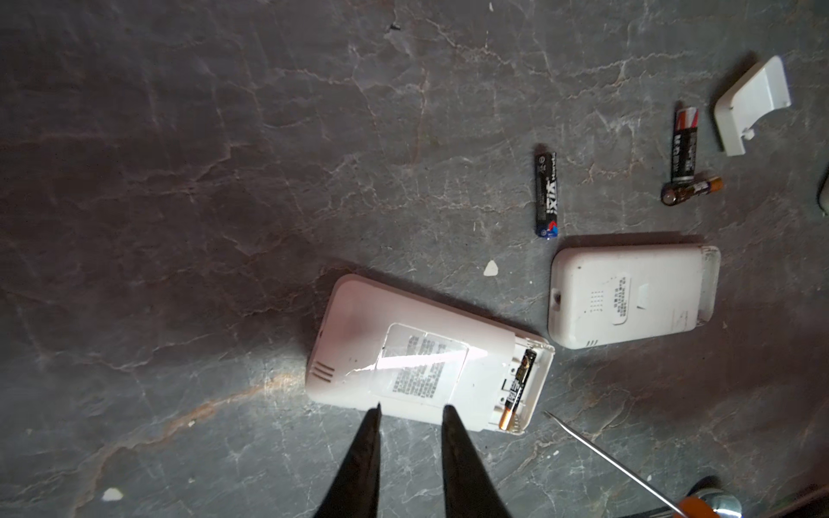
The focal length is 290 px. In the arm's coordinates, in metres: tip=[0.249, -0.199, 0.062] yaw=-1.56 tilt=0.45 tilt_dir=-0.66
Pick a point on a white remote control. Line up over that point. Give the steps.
White remote control: at (404, 358)
Going straight down, the gripper lands at: (383, 369)
Offset right in the picture ~ 0.010 m
Offset up in the picture ~ 0.004 m
Picture right, in the arm's axes = (cos(yaw), sin(yaw)) = (cos(-1.56), sin(-1.56)) = (0.011, -1.000)
Picture up, in the arm's axes = (-sin(yaw), cos(yaw)) = (1.000, 0.011)
Move = offset right * picture right + offset up * picture up = 0.010 * (0.011, -1.000) + 0.004 * (1.000, 0.011) = (0.004, -0.010) m
New position = tip + move = (0.249, -0.199) + (0.004, -0.010) = (0.253, -0.209) m
Length of the move = sqrt(0.004**2 + (-0.010)**2) = 0.011 m
Lined up already (within 0.02 m)? 0.011 < 0.02, so yes
